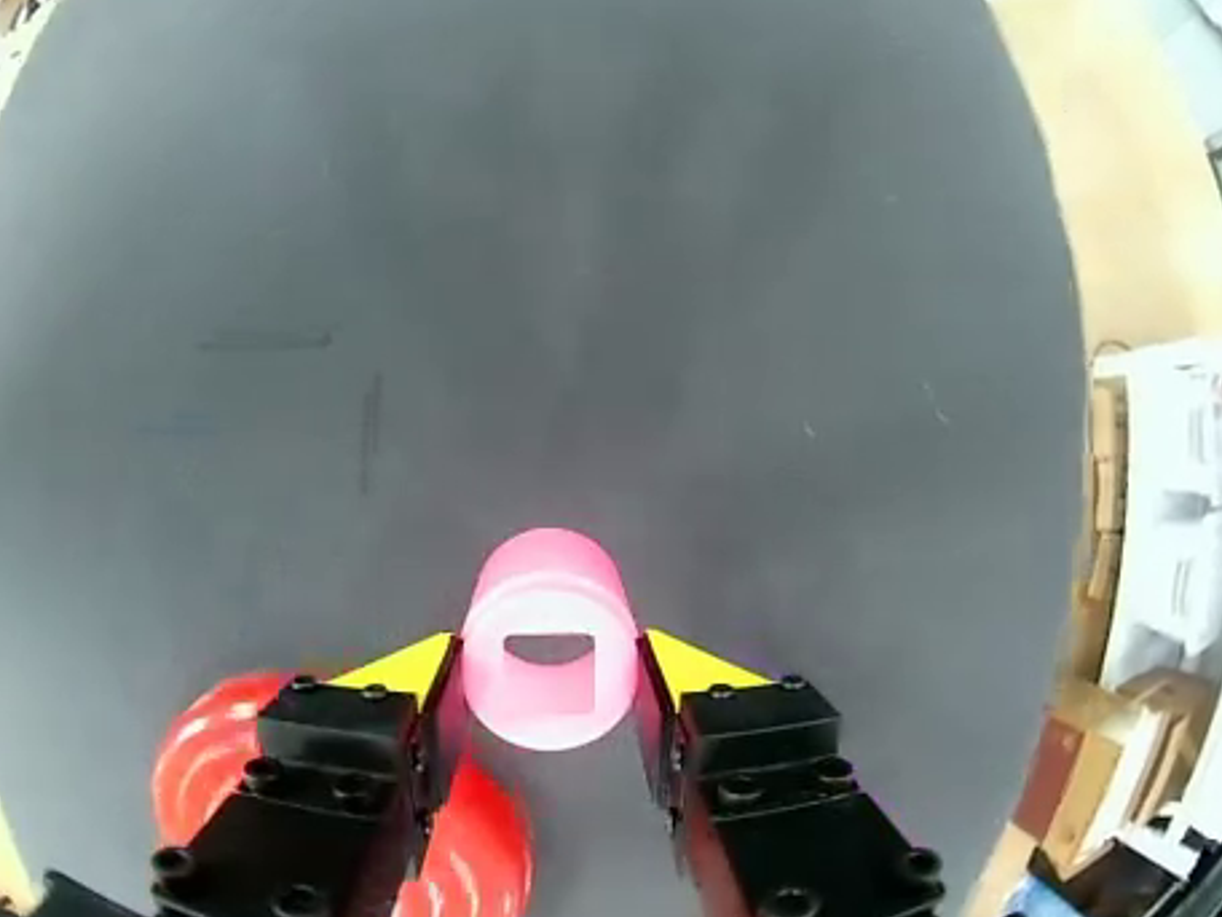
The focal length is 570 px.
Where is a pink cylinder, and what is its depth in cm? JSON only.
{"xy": [550, 580], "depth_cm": 11.0}
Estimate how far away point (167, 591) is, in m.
0.188
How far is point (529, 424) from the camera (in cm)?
19.4
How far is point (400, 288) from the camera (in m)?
0.193
